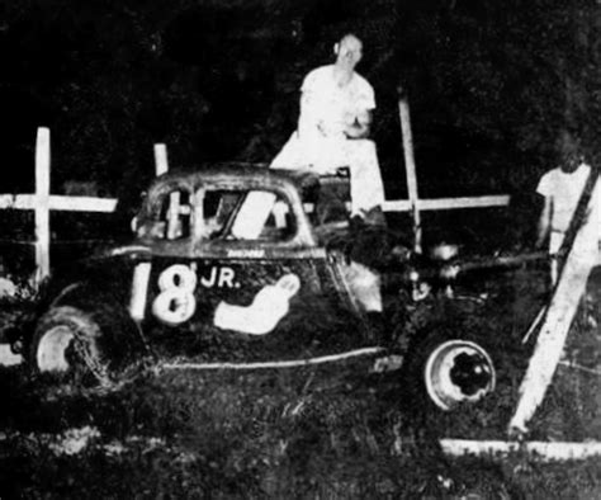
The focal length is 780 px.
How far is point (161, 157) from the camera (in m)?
5.207
